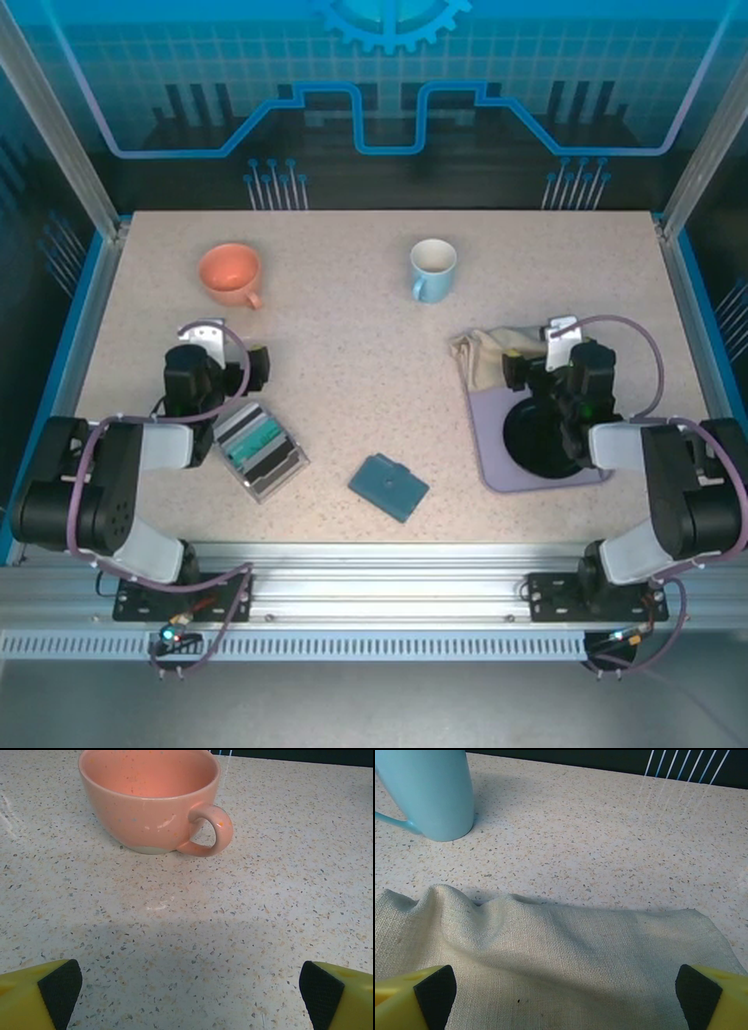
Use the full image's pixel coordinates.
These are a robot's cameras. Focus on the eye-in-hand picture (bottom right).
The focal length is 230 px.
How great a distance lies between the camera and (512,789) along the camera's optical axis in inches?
13.45

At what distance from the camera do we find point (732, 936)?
0.651 ft

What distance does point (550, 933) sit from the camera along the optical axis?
0.168 meters

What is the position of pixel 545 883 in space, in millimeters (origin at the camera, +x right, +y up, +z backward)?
(-16, 8, -226)

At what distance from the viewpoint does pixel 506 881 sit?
226mm

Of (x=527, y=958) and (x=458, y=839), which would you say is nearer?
(x=527, y=958)

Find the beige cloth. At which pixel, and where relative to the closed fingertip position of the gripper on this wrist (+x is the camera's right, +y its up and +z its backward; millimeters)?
(550, 960), offset (-10, -12, -65)

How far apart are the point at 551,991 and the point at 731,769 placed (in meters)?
0.447

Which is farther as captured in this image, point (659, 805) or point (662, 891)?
point (659, 805)

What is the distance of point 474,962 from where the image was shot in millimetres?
168

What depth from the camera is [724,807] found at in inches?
13.40

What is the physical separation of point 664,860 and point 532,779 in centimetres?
24.6

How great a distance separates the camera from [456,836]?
25.9 centimetres

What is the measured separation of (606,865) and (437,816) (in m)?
0.184

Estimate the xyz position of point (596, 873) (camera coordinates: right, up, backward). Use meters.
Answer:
(0.035, 0.020, -0.239)

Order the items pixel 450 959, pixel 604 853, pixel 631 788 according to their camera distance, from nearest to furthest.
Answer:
pixel 450 959
pixel 604 853
pixel 631 788

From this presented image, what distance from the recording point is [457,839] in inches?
10.29

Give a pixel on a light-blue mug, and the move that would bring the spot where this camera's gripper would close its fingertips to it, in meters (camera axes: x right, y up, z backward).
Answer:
[430,791], offset (-0.125, 0.130, -0.120)

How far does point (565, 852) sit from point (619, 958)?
13.8 centimetres
